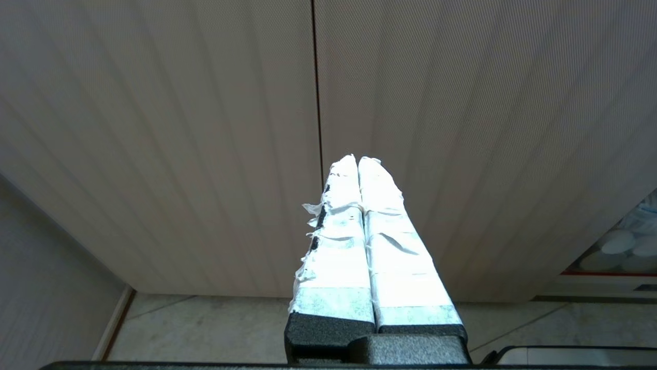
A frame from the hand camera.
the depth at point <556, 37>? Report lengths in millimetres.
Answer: 277 millimetres
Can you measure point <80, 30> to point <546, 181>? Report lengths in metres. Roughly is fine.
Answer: 0.51 metres
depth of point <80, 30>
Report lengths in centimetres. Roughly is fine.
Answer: 29 centimetres
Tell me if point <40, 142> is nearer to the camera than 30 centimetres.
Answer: no
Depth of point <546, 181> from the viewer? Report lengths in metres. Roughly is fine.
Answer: 0.41 metres
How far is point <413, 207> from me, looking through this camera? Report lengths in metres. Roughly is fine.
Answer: 0.46 metres
